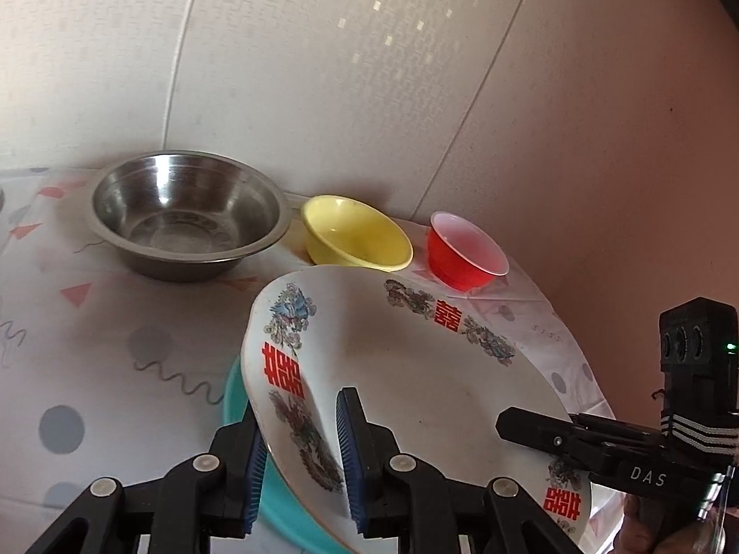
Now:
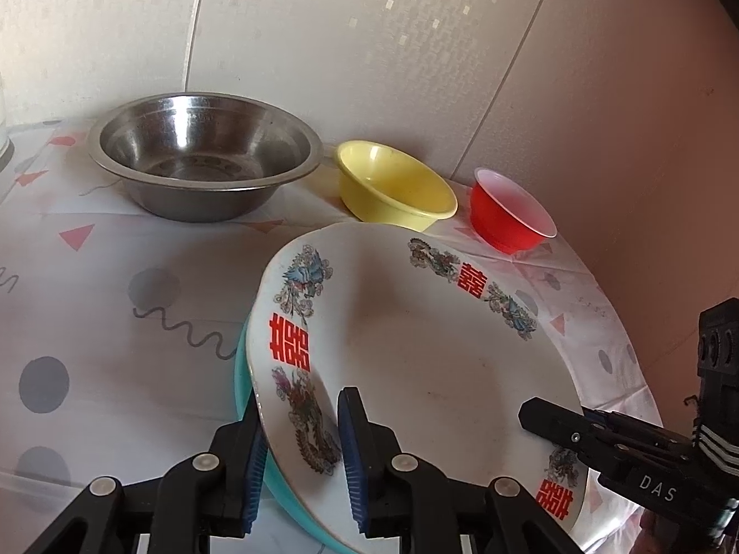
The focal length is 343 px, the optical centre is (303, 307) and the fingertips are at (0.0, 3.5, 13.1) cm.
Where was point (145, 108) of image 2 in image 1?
[130, 167]
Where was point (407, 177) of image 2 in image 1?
[368, 227]
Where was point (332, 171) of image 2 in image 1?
[299, 223]
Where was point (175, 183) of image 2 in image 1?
[164, 255]
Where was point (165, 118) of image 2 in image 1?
[147, 176]
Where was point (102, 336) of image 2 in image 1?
[108, 387]
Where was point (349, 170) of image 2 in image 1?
[314, 230]
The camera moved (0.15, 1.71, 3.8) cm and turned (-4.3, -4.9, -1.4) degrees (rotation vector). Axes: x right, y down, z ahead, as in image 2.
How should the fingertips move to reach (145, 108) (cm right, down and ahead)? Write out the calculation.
In image 1: (130, 167)
Lens distortion: too large to triangulate
Estimated depth ≈ 23.1 cm
Right of the camera ≈ -13.3 cm
Down from the camera ≈ -16.8 cm
Offset = (right, down, depth) − fingertips = (-13.3, -16.8, 23.1) − (0.0, 3.5, 13.1) = (-13.3, -20.3, 10.0) cm
Is that point where the fingertips would close? no
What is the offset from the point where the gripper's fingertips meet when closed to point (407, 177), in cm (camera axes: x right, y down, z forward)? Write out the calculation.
In image 1: (368, 227)
Lens distortion: too large to triangulate
Estimated depth ≈ 31.1 cm
Right of the camera ≈ 10.4 cm
Down from the camera ≈ -12.9 cm
Offset = (right, down, depth) − fingertips = (10.4, -12.9, 31.1) − (0.0, 3.5, 13.1) = (10.4, -16.4, 18.0) cm
Is that point where the fingertips would close? no
